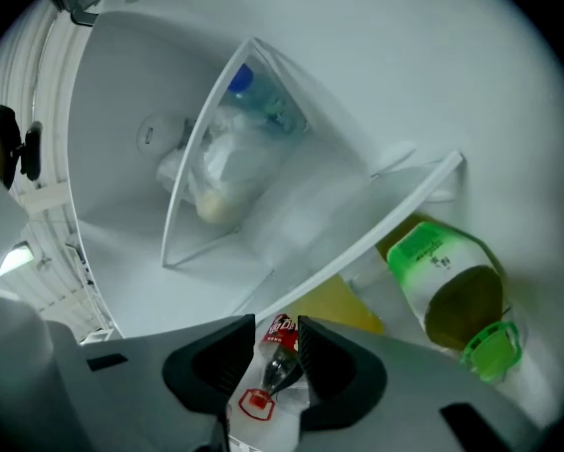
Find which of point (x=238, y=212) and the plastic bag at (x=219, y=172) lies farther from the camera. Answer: Point (x=238, y=212)
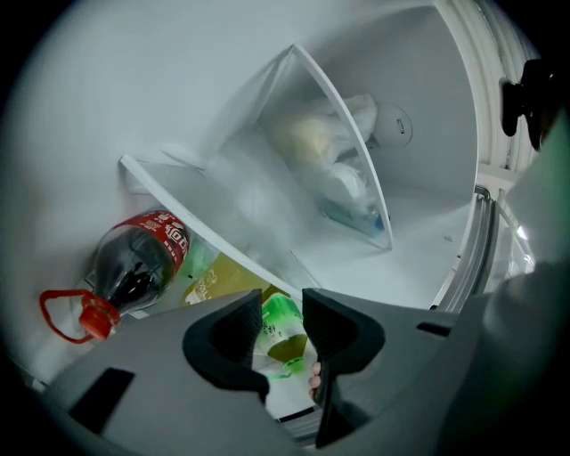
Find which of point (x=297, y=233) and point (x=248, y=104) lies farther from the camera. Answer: Point (x=297, y=233)
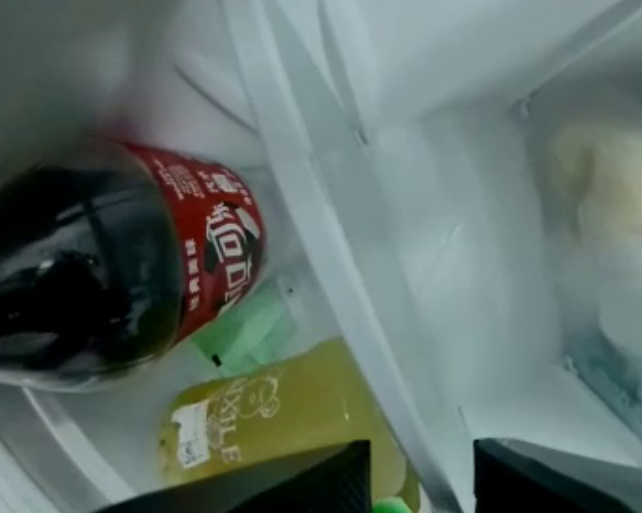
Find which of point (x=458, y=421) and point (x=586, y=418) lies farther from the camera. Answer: Point (x=458, y=421)
